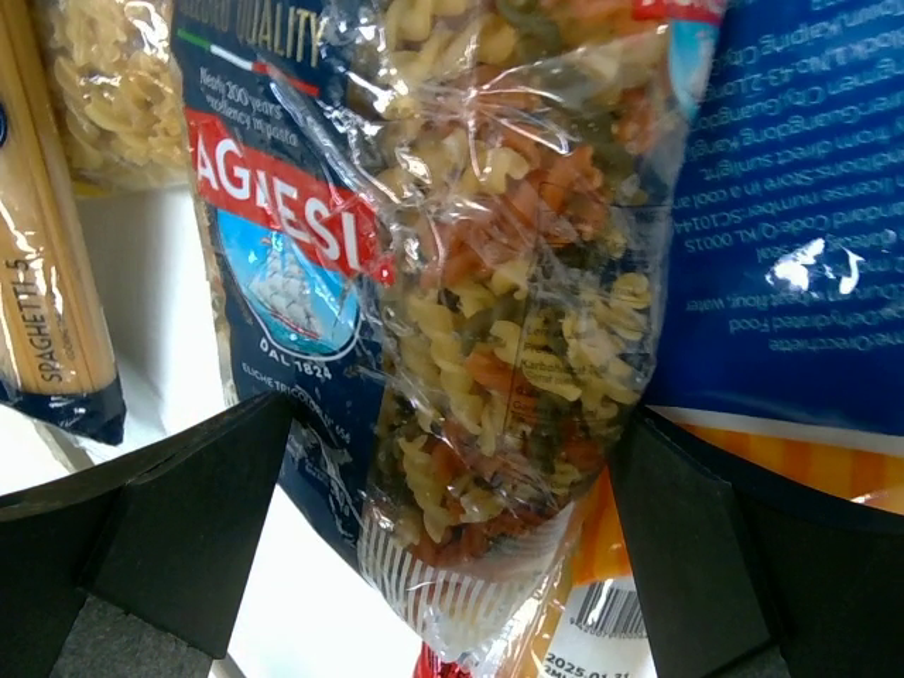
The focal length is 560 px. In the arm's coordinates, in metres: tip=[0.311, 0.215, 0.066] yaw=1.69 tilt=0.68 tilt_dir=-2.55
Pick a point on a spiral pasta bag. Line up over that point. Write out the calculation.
Spiral pasta bag: pixel (454, 168)
Spot straight below the gripper: (442, 406)
Error right in the image ≈ 0.020 m
Error up in the image ≈ 0.060 m
Image right, in the arm's axes = (cos(yaw), sin(yaw)) = (cos(1.69), sin(1.69)) = (-0.119, 0.993)
Image up, in the arm's axes = (-sin(yaw), cos(yaw)) = (-0.993, -0.119)
Move = error right × image right + error up × image up = 0.020 × (-0.119, 0.993) + 0.060 × (-0.993, -0.119) = (-0.062, 0.013) m
Target = tip + move = (0.311, 0.215) + (-0.062, 0.013) = (0.249, 0.228) m
Length of the move = √((-0.062)² + 0.013²) = 0.063 m
Lined up to begin with (within 0.02 m)? 0.063 ≥ 0.02, so no
